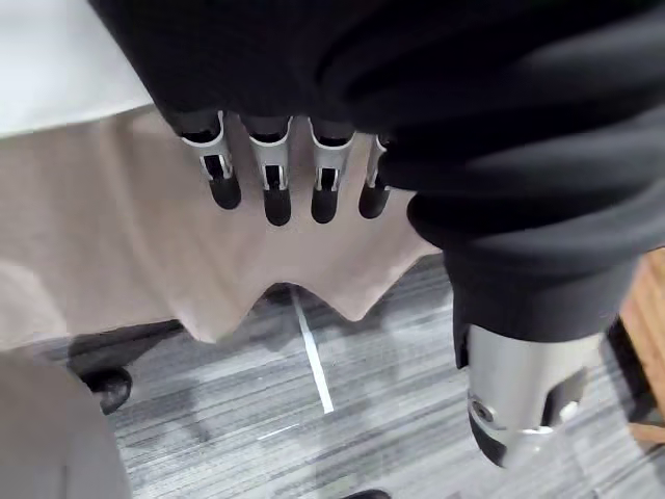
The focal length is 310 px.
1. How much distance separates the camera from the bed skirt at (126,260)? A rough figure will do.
16 cm
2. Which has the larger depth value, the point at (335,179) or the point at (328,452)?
The point at (328,452)
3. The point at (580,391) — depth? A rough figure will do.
8 cm
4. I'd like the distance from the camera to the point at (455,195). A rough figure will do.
6 cm
